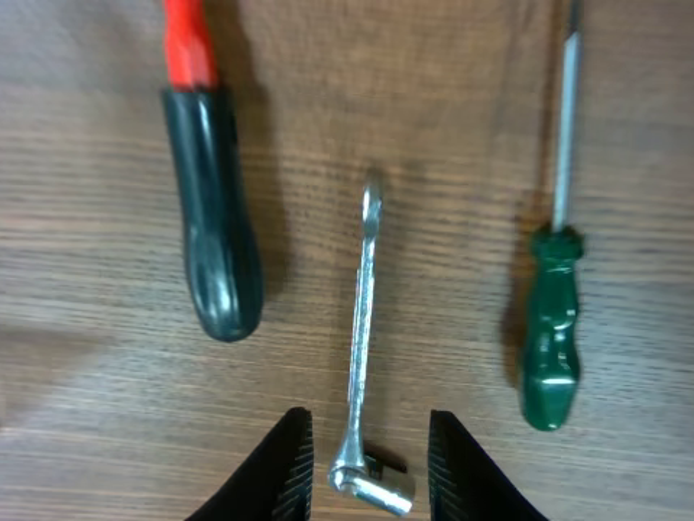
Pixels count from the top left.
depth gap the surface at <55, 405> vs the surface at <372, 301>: 30 mm.
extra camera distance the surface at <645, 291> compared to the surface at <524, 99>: 23 mm.
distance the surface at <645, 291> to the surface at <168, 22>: 162 mm.
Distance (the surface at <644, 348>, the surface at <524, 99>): 100 mm.
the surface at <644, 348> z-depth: 160 mm.
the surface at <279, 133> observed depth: 137 mm.
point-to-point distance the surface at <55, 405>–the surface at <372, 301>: 134 mm.
